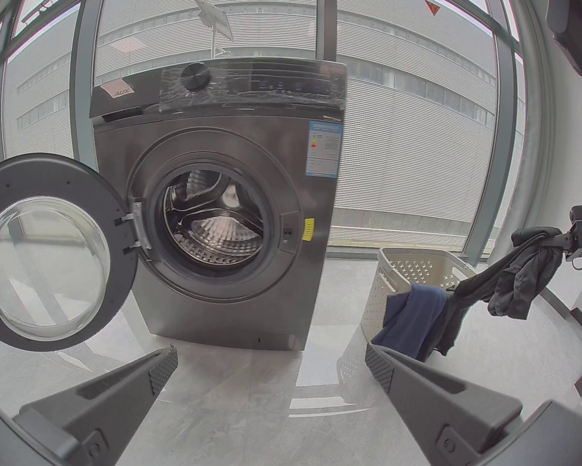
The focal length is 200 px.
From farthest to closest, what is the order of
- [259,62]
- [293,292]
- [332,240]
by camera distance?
[332,240] → [293,292] → [259,62]

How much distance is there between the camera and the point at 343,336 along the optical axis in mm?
750

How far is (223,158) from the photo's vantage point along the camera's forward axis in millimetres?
397

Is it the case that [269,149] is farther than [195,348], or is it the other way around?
[195,348]

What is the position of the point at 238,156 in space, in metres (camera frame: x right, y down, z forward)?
(-0.106, -0.158, 0.398)

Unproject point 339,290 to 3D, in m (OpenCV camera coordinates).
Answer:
(0.255, 0.296, 1.032)

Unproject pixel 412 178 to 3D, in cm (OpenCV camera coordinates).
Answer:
(81.7, -36.7, 125.7)

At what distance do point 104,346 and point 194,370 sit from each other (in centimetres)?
39.1

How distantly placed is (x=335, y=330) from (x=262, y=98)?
0.815 metres

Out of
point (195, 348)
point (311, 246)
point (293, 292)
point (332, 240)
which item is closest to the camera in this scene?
point (311, 246)

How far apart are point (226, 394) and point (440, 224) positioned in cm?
175.1

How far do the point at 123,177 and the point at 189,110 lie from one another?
0.771 feet

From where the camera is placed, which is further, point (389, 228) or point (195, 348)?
point (389, 228)

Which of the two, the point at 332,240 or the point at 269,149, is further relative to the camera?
the point at 332,240

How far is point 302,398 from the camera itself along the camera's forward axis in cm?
50.6

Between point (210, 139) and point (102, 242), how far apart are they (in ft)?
1.102

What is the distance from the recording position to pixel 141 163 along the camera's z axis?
1.245 feet

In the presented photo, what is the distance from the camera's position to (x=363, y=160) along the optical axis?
1.189 metres

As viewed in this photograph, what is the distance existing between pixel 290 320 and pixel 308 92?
0.580 meters

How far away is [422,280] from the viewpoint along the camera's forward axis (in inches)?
31.42

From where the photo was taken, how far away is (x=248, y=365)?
59.0 centimetres

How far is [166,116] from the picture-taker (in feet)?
1.117

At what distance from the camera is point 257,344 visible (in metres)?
0.626
